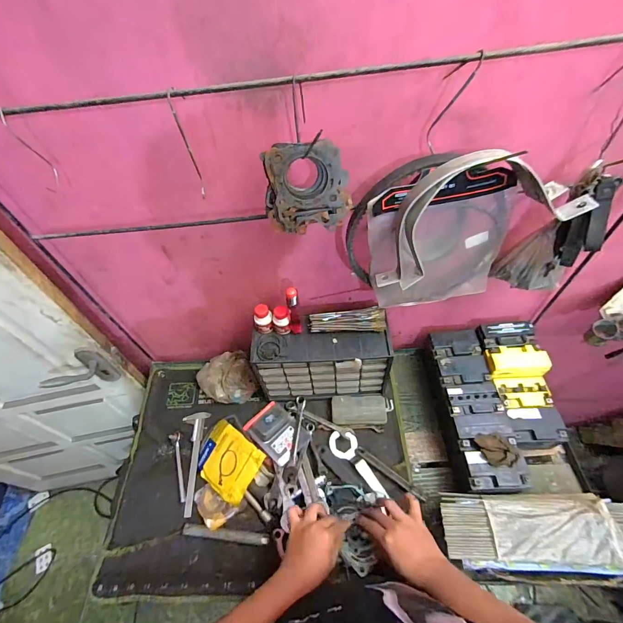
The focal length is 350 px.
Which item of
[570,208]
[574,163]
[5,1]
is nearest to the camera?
[5,1]

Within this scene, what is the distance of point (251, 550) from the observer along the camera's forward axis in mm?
677

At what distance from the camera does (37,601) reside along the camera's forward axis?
122.9 centimetres

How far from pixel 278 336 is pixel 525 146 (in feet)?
1.755

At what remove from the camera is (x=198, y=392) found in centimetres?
89.1

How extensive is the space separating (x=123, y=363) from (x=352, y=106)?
0.786 meters

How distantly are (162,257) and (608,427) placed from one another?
62.84 inches

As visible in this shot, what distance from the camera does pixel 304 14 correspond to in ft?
1.284

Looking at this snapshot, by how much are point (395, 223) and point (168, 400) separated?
2.376ft

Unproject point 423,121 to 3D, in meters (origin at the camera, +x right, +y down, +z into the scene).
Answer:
(0.154, -0.265, 0.491)

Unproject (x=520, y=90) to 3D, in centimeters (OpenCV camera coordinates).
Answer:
(28.0, -29.8, 48.0)

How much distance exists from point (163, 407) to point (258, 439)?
0.299m

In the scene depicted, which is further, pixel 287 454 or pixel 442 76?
pixel 287 454

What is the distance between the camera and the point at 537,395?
77.0 cm

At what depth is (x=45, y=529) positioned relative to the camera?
1.329m

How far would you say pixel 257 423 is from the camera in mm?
805

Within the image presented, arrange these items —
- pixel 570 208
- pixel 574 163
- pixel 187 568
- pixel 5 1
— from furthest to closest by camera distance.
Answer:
1. pixel 187 568
2. pixel 574 163
3. pixel 570 208
4. pixel 5 1

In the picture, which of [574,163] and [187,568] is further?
[187,568]

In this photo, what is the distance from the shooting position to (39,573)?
1.275 meters

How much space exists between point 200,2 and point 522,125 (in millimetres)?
452

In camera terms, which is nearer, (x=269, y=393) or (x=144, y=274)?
(x=144, y=274)

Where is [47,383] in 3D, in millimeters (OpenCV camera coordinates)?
(-604, 164, 758)

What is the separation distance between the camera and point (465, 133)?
1.668 feet
